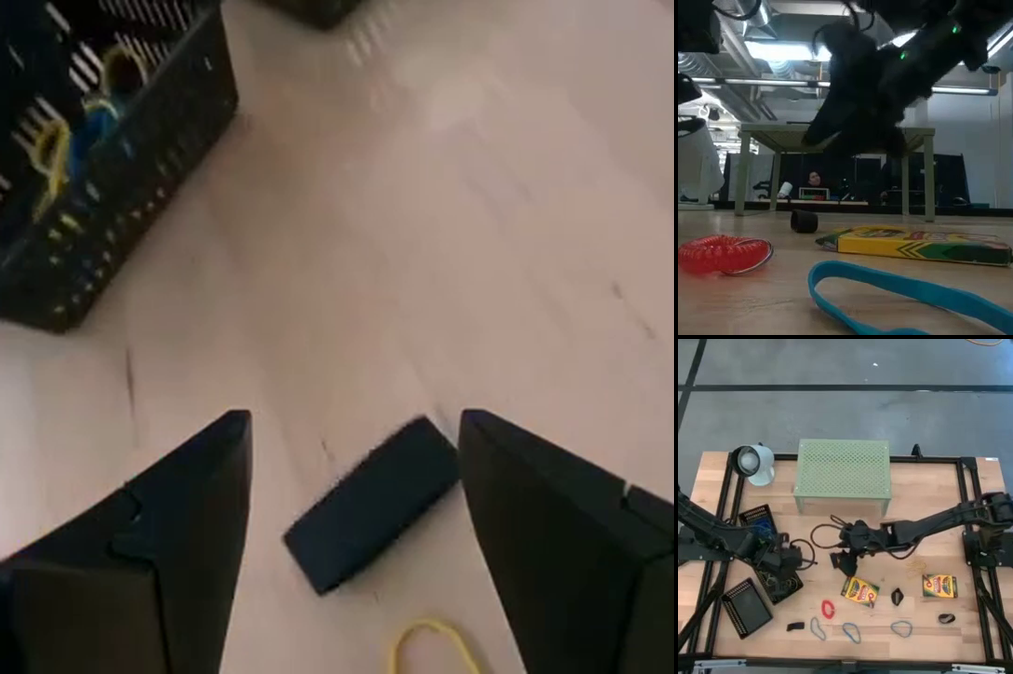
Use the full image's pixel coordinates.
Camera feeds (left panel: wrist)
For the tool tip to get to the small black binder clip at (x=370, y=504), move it 0.7 cm to the right, 4.6 cm down and 4.3 cm forward.
